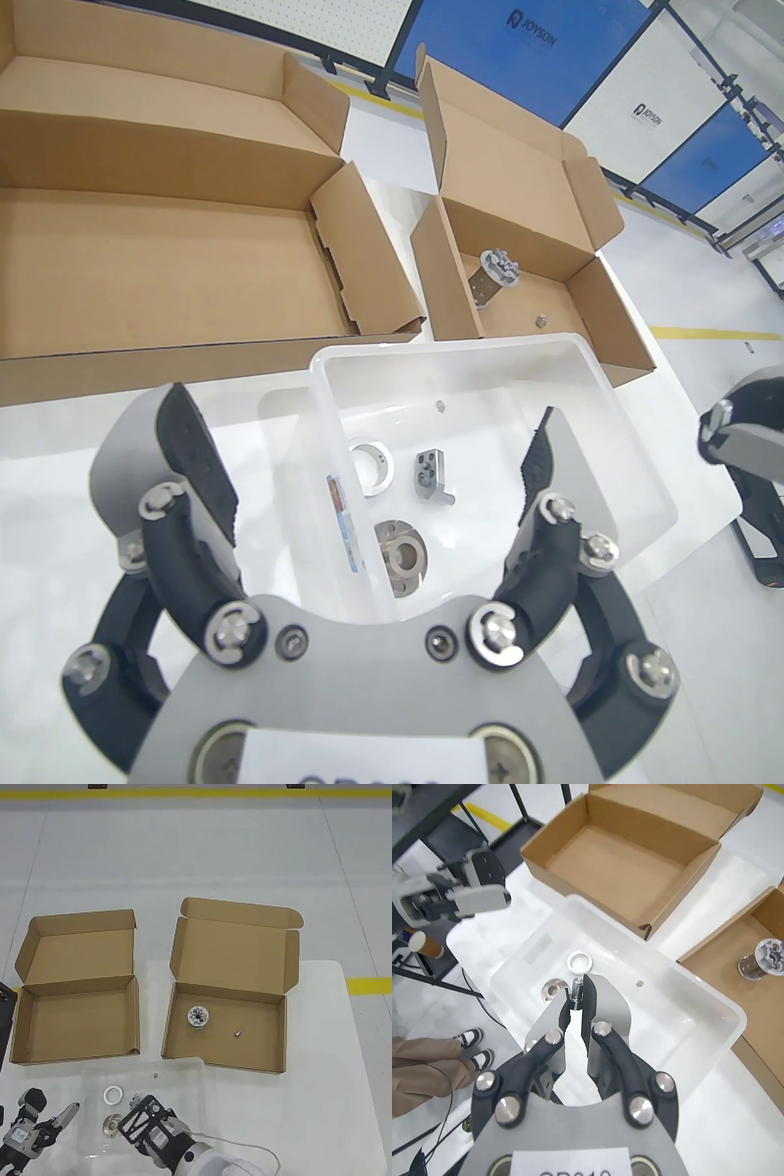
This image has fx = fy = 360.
Need depth of the point at (668,298) from the camera. Roughly is fine. Say it as you would aloud. two hundred sixty-five centimetres
What depth does the camera see the sticker at (345,520) at? Roughly is fine. Say it as you would aloud. twenty centimetres
Is it more than 8 centimetres from the camera to the white label at (359,754)? True or false? false
Estimate depth: the point at (192,683). Roughly is fine. Say it as you would aloud. five centimetres
